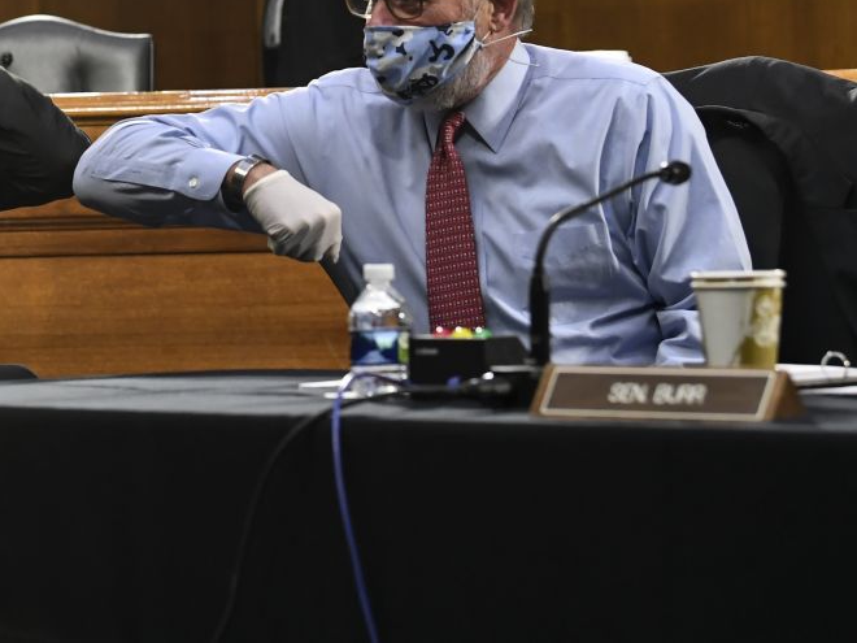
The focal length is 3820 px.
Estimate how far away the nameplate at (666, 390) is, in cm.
376.3
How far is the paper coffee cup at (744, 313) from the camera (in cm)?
409.7
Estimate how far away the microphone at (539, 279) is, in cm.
407.5
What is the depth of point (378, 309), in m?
4.362
